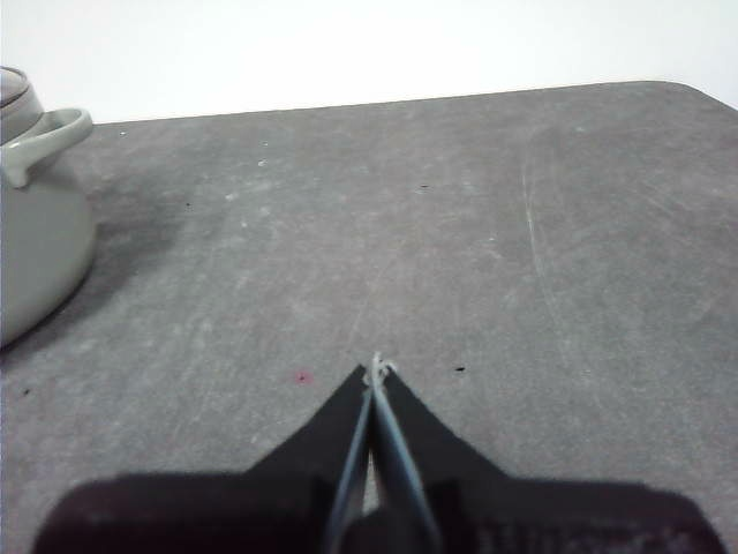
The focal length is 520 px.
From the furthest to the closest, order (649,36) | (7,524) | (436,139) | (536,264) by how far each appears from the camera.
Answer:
1. (649,36)
2. (436,139)
3. (536,264)
4. (7,524)

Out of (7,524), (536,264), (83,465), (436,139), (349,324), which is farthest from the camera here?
(436,139)

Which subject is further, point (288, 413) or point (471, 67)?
point (471, 67)

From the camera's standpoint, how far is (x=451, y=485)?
0.062m

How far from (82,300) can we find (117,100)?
0.454 m

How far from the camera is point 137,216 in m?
0.483

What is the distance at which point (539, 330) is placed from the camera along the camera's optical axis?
12.44 inches

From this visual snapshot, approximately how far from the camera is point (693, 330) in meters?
0.308

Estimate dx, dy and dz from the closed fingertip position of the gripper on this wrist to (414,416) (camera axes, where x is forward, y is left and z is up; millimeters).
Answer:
(-34, -7, -1)

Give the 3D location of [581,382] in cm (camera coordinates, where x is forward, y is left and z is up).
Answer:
(28.0, -10.9, -5.8)

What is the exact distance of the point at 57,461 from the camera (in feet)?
0.856

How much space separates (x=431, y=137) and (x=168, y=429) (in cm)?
44.4

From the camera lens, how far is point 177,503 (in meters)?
0.053

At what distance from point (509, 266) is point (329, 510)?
0.323 m

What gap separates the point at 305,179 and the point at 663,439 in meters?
0.392

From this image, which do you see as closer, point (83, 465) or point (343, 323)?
point (83, 465)

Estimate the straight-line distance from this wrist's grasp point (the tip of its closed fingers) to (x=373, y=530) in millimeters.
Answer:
49

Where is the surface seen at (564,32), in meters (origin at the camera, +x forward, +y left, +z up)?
(0.679, -0.242, 0.315)

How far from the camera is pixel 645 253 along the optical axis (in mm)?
377

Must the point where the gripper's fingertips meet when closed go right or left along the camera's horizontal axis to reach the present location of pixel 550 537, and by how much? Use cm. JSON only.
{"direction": "right", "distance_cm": 1.8}

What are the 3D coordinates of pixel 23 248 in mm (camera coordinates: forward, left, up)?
(316, 215, 16)

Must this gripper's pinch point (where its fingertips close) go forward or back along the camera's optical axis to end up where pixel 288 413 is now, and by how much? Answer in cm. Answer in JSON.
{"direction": "forward", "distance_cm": 14.3}

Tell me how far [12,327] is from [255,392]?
0.157 meters

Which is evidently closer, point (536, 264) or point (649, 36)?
point (536, 264)

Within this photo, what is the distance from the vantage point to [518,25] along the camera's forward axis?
674 millimetres

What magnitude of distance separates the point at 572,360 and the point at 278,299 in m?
0.193

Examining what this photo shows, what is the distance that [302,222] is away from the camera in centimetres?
45.3
